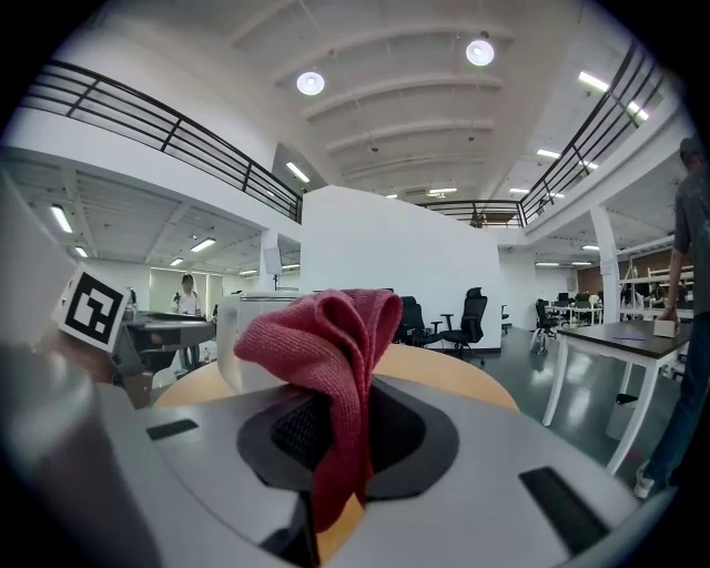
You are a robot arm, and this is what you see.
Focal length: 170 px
Query: Hey, which is nearer the camera, the spot at pixel (494, 308) or the spot at pixel (446, 368)? Answer in a sentence.
Result: Of the spot at pixel (494, 308) and the spot at pixel (446, 368), the camera is closer to the spot at pixel (446, 368).
Query: Please verify whether the lens is less than 5 metres from the spot at pixel (305, 274). Reply YES or NO.
Result: YES.
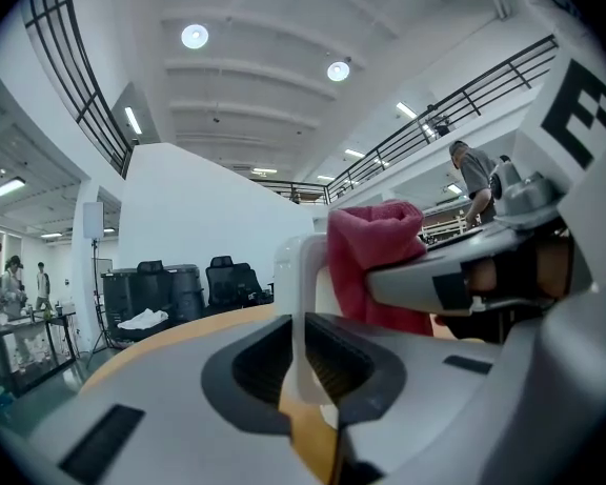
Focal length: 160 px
Query: Hey, which is nearer the camera, the spot at pixel (202, 286) or the spot at pixel (326, 125)? Answer in a sentence.
Result: Of the spot at pixel (202, 286) and the spot at pixel (326, 125), the camera is closer to the spot at pixel (202, 286).
Query: Please verify whether the lens is less than 8 metres from the spot at pixel (284, 220). Reply YES or NO.
Result: YES.
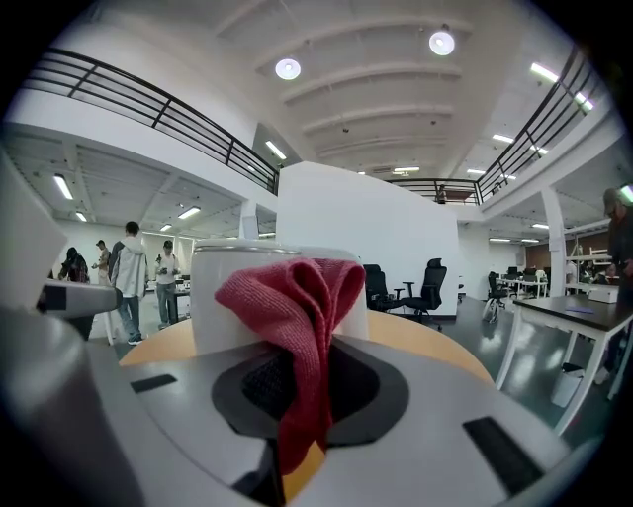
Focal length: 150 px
Query: Hey, which is nearer the camera, the spot at pixel (263, 145) or the spot at pixel (345, 208)? Answer in a sentence.
Result: Of the spot at pixel (263, 145) and the spot at pixel (345, 208), the camera is closer to the spot at pixel (345, 208).
Query: Please verify whether the lens is less than 1.7 metres from the spot at pixel (382, 248). Reply YES or NO.
Result: NO.
